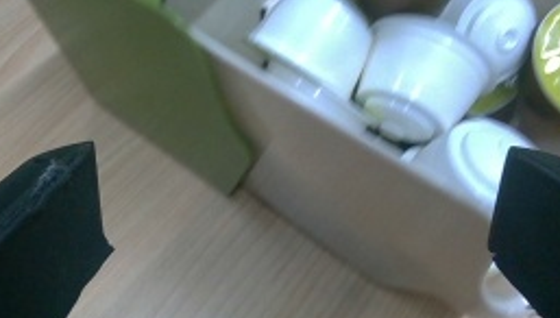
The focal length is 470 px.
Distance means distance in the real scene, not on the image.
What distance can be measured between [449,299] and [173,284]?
12.8 centimetres

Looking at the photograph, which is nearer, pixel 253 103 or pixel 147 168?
pixel 253 103

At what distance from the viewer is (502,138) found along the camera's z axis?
0.163m

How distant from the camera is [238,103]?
0.543ft

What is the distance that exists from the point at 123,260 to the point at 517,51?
0.666 ft

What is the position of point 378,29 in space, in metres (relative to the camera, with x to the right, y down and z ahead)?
(0.037, -0.049, 0.181)

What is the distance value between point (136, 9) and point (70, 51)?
0.115 m

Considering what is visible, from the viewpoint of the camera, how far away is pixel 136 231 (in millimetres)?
247

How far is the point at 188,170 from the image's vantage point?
0.265m

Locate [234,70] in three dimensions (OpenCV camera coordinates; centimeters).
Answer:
(-1.5, -2.8, 14.9)

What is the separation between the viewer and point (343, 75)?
174 mm

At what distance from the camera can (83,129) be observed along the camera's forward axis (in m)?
0.289

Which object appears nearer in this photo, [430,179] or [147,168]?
[430,179]

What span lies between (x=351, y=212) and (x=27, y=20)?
31.1 cm

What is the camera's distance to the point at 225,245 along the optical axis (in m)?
0.239

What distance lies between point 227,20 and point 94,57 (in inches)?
2.96

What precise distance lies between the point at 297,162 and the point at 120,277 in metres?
0.121

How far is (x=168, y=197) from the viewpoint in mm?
257

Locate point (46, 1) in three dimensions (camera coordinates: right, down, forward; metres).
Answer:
(-0.107, -0.073, 0.211)

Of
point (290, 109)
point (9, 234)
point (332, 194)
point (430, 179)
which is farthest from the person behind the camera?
point (332, 194)

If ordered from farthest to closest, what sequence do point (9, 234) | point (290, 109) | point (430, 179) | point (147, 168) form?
point (147, 168), point (290, 109), point (430, 179), point (9, 234)

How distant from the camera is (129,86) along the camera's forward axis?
22.3cm

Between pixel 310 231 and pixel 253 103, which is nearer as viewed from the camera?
pixel 253 103
